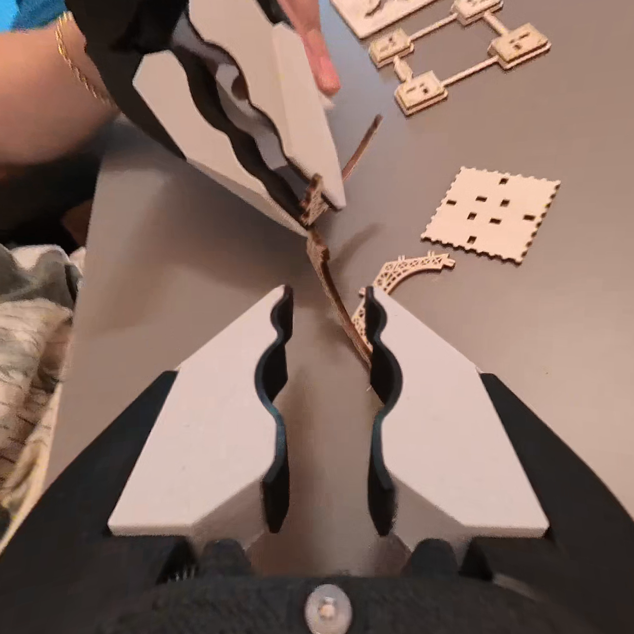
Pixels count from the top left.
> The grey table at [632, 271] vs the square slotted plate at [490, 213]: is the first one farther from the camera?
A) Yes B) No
B) No
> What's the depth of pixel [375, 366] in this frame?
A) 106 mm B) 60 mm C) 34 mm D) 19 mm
A) 106 mm
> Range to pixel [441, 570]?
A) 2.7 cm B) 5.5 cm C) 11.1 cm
B) 5.5 cm
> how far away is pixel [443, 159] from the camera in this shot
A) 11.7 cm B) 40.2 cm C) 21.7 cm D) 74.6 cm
C) 21.7 cm
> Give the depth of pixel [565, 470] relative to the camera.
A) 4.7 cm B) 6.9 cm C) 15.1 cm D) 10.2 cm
B) 6.9 cm
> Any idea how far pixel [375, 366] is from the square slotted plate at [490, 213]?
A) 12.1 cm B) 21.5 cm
A) 12.1 cm
